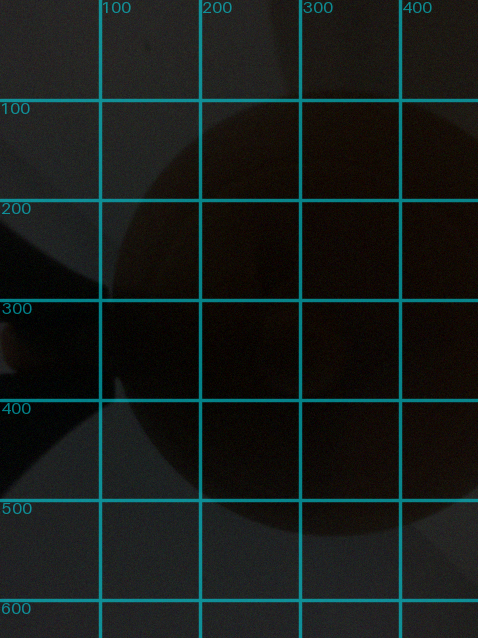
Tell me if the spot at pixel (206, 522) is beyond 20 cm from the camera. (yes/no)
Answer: yes
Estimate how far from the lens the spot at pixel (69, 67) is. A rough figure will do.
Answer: 37 cm
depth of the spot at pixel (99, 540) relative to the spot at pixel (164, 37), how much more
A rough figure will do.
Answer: 13 cm
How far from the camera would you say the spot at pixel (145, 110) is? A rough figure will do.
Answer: 32 cm
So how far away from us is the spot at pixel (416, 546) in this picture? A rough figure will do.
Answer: 36 cm
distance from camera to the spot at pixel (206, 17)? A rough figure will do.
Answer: 24 cm
